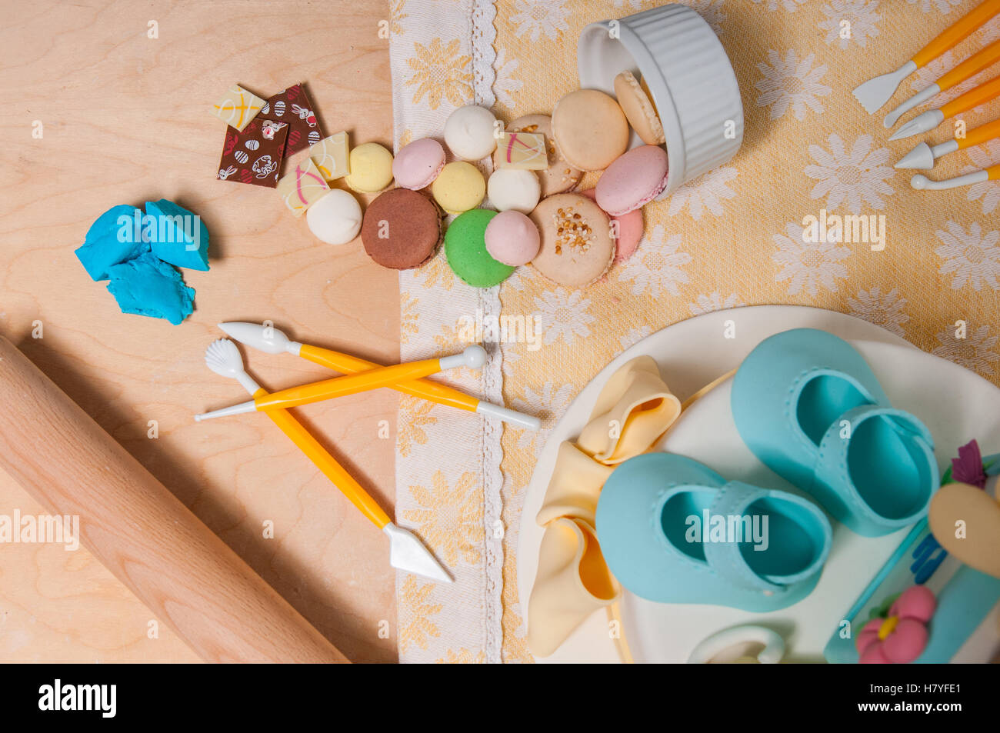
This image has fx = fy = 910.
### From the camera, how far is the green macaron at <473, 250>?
17.0 inches.

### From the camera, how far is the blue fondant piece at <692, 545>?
13.2 inches.

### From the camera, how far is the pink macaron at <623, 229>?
17.1 inches.

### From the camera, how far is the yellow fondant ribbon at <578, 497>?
14.8 inches.

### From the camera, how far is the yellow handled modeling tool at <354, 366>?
17.0 inches.

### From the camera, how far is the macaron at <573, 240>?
16.9 inches.

